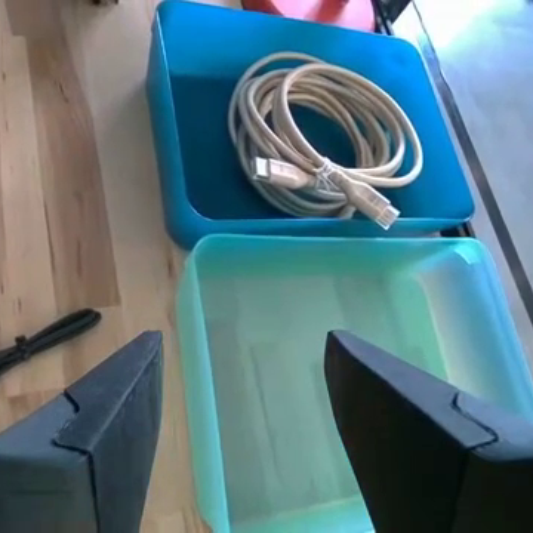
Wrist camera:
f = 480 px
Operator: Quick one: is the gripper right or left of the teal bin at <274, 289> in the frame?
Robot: left
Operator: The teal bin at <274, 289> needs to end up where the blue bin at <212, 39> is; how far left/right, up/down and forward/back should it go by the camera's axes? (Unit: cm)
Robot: 4.9 cm left / 20.2 cm up / 1.0 cm forward
